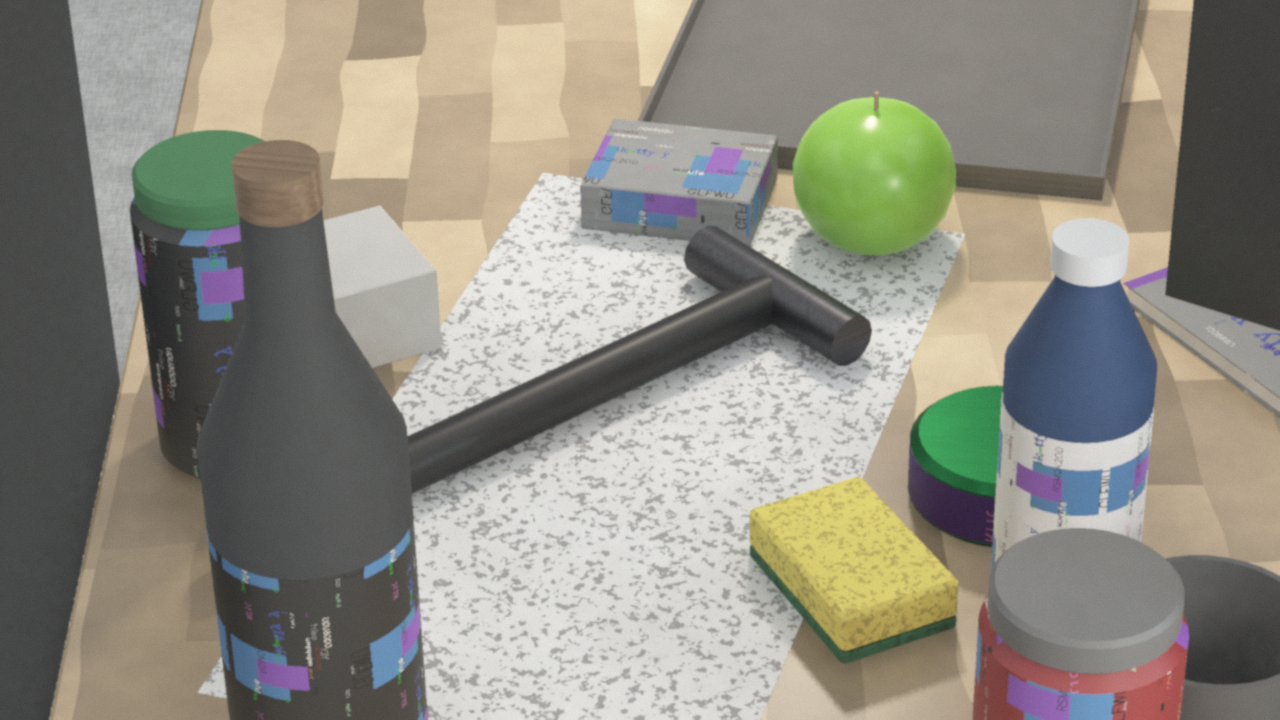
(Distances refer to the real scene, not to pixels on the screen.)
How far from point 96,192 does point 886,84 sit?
1750 millimetres

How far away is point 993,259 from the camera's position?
60.37 inches

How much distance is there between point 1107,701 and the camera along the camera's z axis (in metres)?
1.061

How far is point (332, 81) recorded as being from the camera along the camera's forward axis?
170.2 centimetres

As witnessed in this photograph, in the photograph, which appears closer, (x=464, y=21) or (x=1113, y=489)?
(x=1113, y=489)

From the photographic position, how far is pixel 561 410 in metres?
1.401

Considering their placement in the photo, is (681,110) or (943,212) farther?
(681,110)

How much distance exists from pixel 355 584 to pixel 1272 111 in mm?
445

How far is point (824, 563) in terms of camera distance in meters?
1.283

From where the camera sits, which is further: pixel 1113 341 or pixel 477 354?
pixel 477 354

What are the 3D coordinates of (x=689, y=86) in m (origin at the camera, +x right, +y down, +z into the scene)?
(0.028, -0.153, 1.684)

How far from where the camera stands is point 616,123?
63.03 inches

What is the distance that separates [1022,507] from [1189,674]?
9.5cm

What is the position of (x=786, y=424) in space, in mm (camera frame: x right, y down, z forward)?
(69, 30, 1414)

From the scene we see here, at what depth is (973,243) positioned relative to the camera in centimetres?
154.7

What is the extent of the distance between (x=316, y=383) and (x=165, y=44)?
2.573 meters

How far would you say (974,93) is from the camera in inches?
65.85

